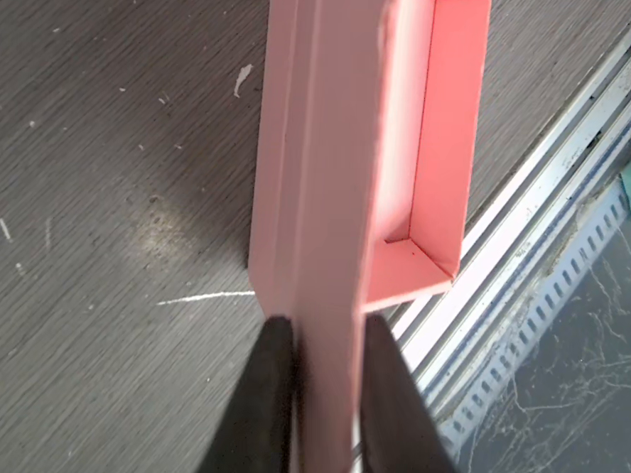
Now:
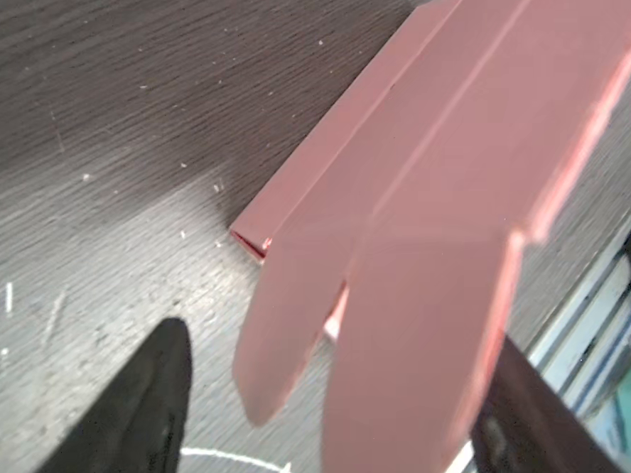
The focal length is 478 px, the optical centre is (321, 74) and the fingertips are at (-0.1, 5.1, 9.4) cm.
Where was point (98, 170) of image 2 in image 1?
[41, 115]
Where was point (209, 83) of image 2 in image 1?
[124, 6]
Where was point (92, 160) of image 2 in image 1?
[32, 108]
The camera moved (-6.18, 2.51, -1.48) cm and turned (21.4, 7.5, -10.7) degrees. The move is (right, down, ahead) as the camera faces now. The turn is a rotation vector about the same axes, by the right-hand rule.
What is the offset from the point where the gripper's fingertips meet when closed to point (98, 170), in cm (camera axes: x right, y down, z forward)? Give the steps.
Same point in image 1: (41, 115)
Lens distortion: small
Without the rotation = (41, 115) rotated by (-21.4, -7.5, 10.7) degrees = (-105, 250)
Shift in x = -105 − 98 = -203 px
Pixels from centre = -105 − 321 = -426 px
Depth = (focal length × move right − pixels from centre × move ahead) ÷ shift = (478 × (-6.18) − (-426) × (-1.48)) ÷ (-203) = (-2954.04 − 630.48) ÷ (-203) = -3584.52 ÷ (-203) = 17.7 cm
Right of the camera ≈ -8.3 cm
Down from the camera ≈ 3.3 cm
Offset = (right, down, depth) − fingertips = (-8.3, 3.3, 17.7) − (-0.1, 5.1, 9.4) = (-8.2, -1.8, 8.3) cm
Between the fingers? no
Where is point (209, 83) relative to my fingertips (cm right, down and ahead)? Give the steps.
Same point in image 1: (124, 6)
Lens distortion: small
Without the rotation = (124, 6) rotated by (-21.4, -7.5, 10.7) degrees = (46, 143)
Shift in x = 46 − 209 = -163 px
Pixels from centre = 46 − 321 = -275 px
Depth = (focal length × move right − pixels from centre × move ahead) ÷ shift = (478 × (-6.18) − (-275) × (-1.48)) ÷ (-163) = (-2954.04 − 407) ÷ (-163) = -3361.04 ÷ (-163) = 20.6 cm
Right of the camera = (x − centre x) × depth ÷ focal length = (209 − 321) × 20.6 ÷ 478 = -4.8 cm
Down from the camera = (y − centre y) × depth ÷ focal length = (83 − 74) × 20.6 ÷ 478 = 0.4 cm
Offset = (right, down, depth) − fingertips = (-4.8, 0.4, 20.6) − (-0.1, 5.1, 9.4) = (-4.7, -4.7, 11.2) cm
Between the fingers? no
